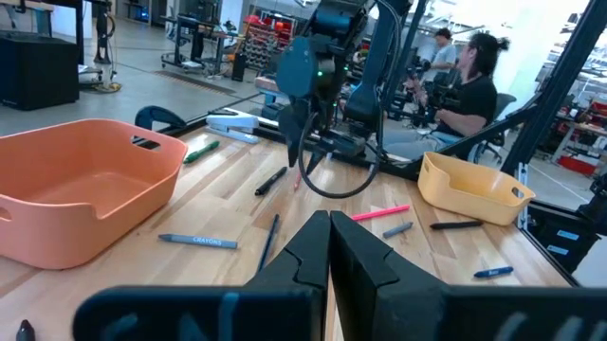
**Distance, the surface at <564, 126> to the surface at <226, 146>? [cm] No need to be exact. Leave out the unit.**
513

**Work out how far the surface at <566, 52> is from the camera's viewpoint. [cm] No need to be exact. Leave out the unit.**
60

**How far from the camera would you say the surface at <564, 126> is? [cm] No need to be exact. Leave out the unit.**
415

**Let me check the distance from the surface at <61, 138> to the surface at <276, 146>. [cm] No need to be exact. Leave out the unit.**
44

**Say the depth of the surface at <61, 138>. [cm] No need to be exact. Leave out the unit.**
36

